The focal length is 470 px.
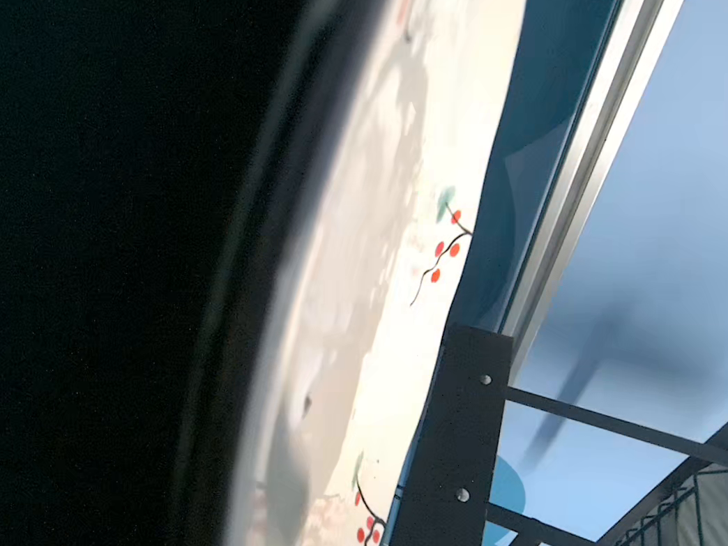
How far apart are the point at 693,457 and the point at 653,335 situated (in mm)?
166

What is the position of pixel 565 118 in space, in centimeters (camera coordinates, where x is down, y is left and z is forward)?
(-9.4, -13.4, 37.4)

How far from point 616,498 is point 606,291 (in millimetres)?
310

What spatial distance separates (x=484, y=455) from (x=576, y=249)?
0.715ft

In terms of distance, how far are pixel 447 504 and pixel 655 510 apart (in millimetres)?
190

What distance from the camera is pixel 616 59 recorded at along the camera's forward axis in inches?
13.12

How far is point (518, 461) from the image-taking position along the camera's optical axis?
25.16 inches

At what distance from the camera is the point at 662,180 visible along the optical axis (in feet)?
1.353

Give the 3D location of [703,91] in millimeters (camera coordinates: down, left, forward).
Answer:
(-107, -220, 379)

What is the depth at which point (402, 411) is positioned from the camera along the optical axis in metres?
0.175

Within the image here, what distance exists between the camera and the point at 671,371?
1.625ft

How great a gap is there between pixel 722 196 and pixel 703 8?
0.405 ft

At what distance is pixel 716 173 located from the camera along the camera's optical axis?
402 mm

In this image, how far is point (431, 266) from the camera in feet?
0.579

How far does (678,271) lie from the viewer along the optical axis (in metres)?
0.443

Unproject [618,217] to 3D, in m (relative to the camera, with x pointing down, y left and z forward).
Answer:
(-0.036, -0.202, 0.433)

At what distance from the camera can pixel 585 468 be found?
1.987 feet
